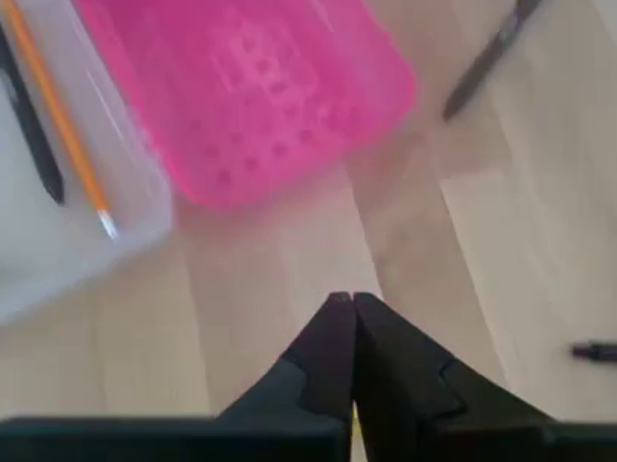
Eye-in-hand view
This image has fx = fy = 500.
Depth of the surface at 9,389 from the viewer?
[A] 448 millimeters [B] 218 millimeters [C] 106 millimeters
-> [B] 218 millimeters
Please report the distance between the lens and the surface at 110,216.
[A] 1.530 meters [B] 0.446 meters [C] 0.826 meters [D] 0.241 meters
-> [D] 0.241 meters
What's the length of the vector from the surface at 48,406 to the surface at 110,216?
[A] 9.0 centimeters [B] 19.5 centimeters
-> [A] 9.0 centimeters
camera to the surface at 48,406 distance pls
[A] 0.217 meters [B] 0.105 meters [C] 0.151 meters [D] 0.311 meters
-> [A] 0.217 meters
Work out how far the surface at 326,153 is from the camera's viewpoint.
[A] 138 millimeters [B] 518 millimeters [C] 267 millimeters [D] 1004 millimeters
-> [C] 267 millimeters
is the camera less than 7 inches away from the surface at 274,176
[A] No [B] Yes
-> [A] No
